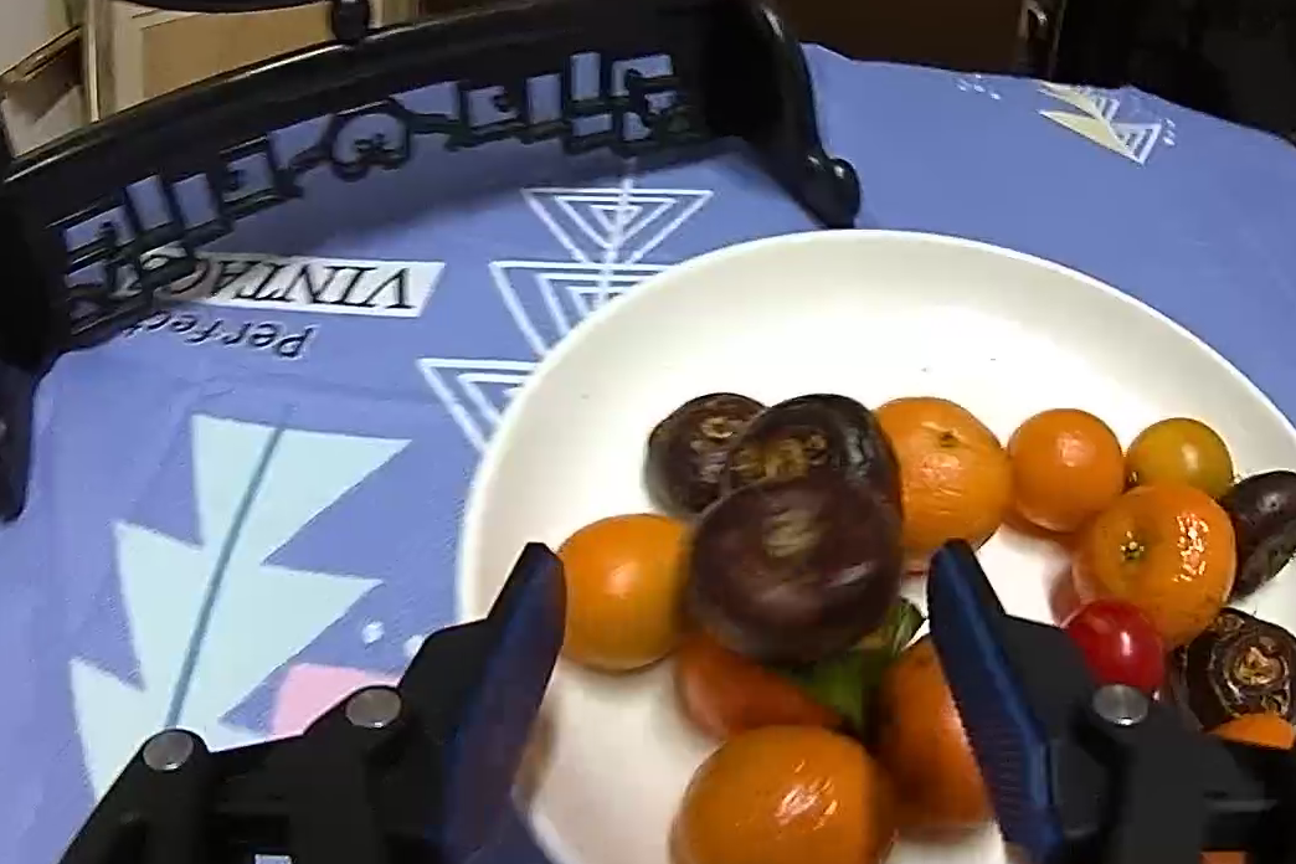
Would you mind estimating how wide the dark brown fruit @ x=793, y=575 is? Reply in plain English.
For the dark brown fruit @ x=793, y=575, the width is 39 mm.
